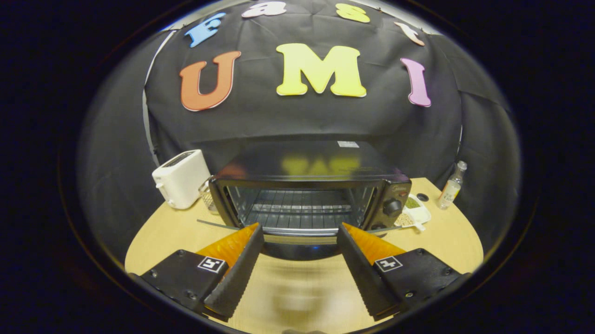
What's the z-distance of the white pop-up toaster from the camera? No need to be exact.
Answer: 14 inches.
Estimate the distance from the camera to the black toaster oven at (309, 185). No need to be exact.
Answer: 8 inches.
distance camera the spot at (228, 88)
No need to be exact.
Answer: 18 inches.
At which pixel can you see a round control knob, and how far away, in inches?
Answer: (392, 206), 8 inches
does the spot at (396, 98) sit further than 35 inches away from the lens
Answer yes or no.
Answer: No.
